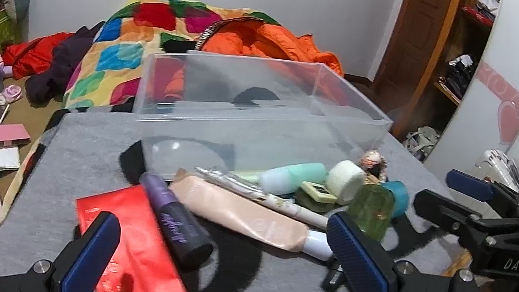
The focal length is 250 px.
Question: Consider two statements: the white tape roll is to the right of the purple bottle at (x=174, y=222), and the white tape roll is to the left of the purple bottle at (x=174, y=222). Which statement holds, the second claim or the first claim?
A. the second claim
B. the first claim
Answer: B

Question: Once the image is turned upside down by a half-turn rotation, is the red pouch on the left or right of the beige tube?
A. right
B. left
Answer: A

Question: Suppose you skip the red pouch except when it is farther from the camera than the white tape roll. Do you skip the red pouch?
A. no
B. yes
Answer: B

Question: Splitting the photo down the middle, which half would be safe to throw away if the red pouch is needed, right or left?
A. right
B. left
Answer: A

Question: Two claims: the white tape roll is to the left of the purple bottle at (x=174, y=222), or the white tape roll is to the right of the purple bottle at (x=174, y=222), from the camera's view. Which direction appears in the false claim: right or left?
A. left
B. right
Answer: A

